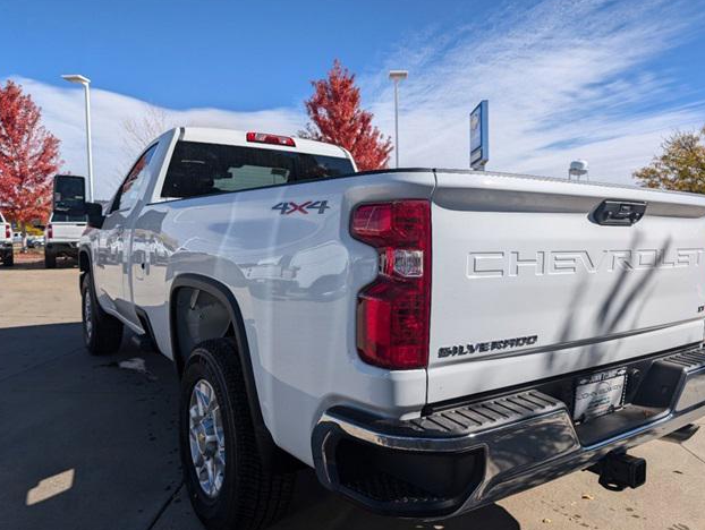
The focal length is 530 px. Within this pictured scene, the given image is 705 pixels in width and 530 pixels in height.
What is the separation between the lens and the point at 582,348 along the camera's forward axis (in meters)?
2.15

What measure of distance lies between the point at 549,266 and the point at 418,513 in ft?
3.26

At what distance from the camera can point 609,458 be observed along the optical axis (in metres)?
2.09

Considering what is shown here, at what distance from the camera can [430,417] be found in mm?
1721

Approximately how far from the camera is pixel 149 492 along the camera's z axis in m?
2.93

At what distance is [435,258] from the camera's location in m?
1.70

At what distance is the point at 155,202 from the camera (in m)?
3.77

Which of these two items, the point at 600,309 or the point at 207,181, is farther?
the point at 207,181

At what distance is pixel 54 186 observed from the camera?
478 cm

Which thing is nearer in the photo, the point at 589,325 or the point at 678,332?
the point at 589,325

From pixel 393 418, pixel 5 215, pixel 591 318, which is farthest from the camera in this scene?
pixel 5 215

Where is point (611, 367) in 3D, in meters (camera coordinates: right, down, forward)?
(1.12, 0.45, 2.30)

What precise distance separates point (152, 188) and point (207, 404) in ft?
6.30

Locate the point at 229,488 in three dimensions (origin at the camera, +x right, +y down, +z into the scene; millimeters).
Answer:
(-537, 978, 2314)

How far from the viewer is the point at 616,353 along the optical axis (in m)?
2.30

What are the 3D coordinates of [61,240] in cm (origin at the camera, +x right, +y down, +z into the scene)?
(-902, -76, 1646)

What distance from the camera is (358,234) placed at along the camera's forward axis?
68.6 inches

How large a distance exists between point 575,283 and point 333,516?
1.66m

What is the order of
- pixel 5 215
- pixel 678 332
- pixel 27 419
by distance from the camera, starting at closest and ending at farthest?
pixel 678 332, pixel 27 419, pixel 5 215

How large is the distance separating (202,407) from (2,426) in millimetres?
2191

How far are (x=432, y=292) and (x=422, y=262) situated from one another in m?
0.11

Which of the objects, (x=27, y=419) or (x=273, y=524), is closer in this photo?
(x=273, y=524)

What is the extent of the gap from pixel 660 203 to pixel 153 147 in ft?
11.9
